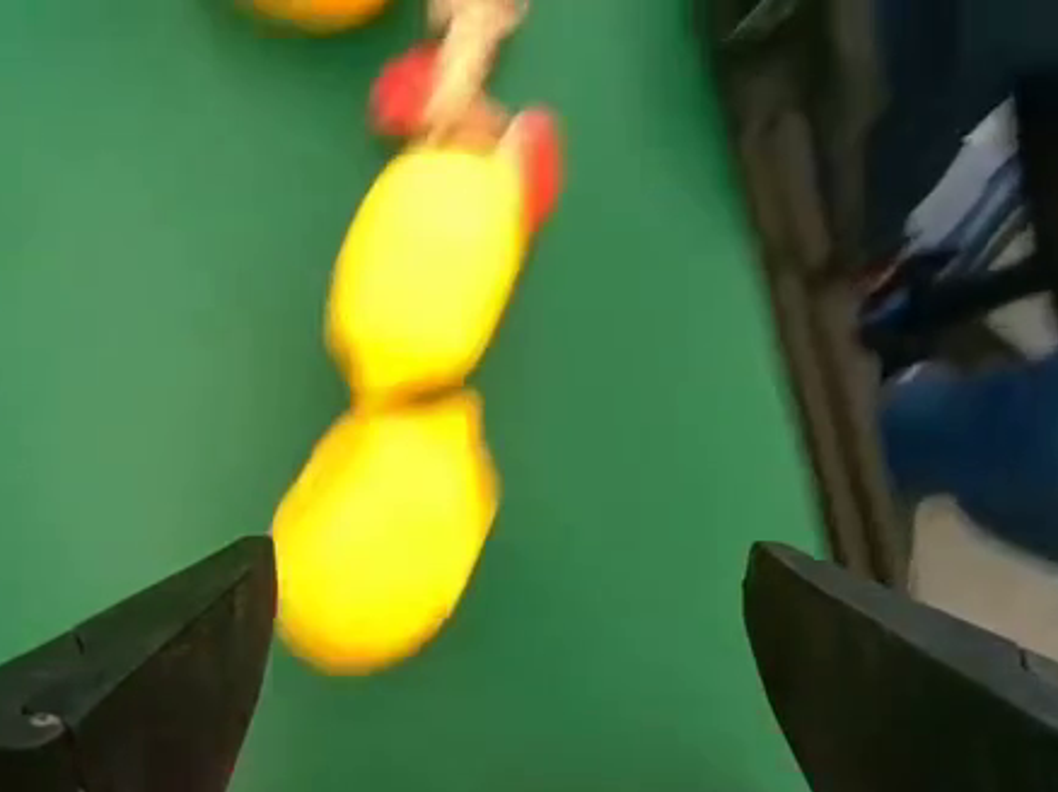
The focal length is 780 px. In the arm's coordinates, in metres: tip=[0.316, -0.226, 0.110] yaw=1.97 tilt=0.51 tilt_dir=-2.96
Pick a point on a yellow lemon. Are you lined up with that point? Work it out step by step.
Yellow lemon: pixel (385, 517)
Spot straight below the gripper: (423, 573)
Offset right in the image ≈ -0.009 m
Offset up in the image ≈ 0.012 m
Image right, in the arm's axes = (cos(yaw), sin(yaw)) = (cos(1.97), sin(1.97)) = (-0.389, 0.921)
Image up, in the arm's axes = (-sin(yaw), cos(yaw)) = (-0.921, -0.389)
Move = offset right × image right + offset up × image up = -0.009 × (-0.389, 0.921) + 0.012 × (-0.921, -0.389) = (-0.008, -0.013) m
Goal = tip + move = (0.316, -0.226) + (-0.008, -0.013) = (0.308, -0.239) m
Distance to move = √((-0.008)² + (-0.013)²) = 0.015 m
Lined up (within 0.02 m)? 0.015 < 0.02, so yes
